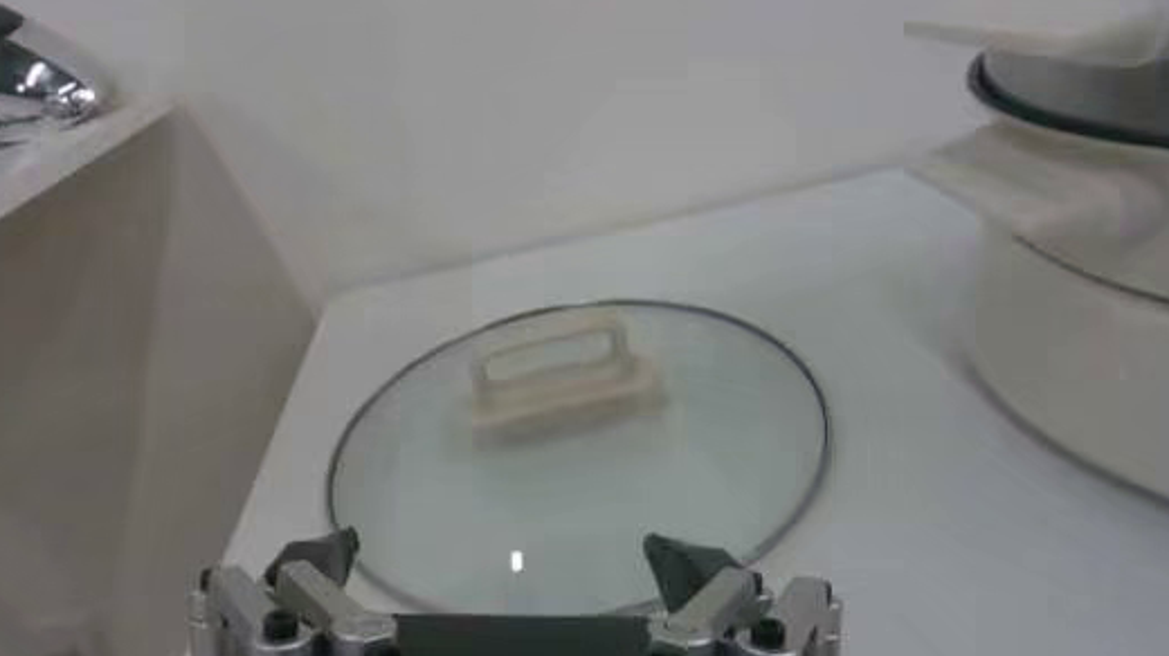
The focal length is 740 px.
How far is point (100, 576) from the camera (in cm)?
88.4
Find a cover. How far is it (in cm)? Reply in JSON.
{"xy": [576, 448], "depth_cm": 41.8}
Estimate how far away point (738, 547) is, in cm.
33.5
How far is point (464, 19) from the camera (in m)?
0.561
